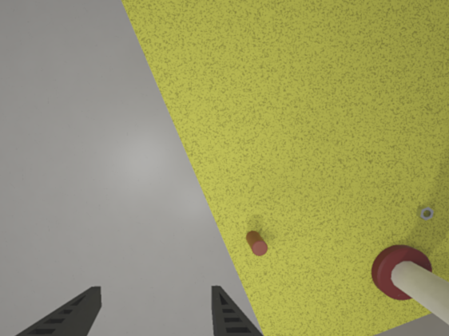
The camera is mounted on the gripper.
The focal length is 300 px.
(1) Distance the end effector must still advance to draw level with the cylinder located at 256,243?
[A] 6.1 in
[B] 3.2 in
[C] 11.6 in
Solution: C
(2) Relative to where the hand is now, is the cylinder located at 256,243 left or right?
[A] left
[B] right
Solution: B
